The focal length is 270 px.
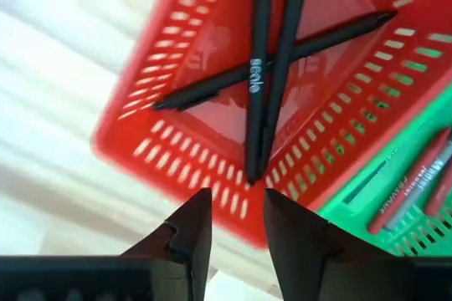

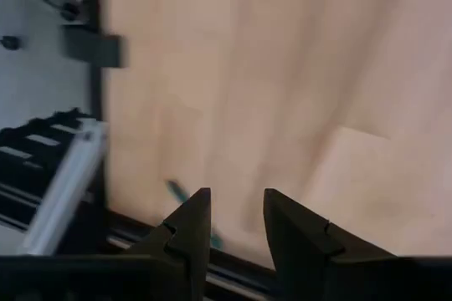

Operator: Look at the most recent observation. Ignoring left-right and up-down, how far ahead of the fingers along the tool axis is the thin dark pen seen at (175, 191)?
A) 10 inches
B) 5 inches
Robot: B
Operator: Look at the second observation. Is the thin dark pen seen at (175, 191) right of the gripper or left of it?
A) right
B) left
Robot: B
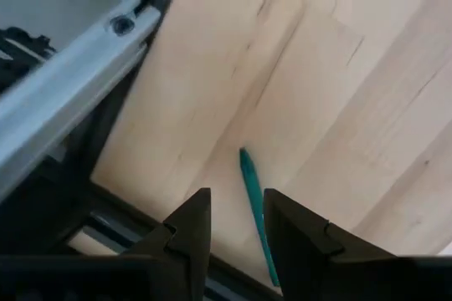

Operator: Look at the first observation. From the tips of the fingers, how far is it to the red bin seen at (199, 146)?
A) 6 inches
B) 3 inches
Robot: B
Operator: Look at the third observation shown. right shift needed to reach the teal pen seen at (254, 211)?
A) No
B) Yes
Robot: B
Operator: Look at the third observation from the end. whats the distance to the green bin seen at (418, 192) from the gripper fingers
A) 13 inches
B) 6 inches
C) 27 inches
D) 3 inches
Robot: B
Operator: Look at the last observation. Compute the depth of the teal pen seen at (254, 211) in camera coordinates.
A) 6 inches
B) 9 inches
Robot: A
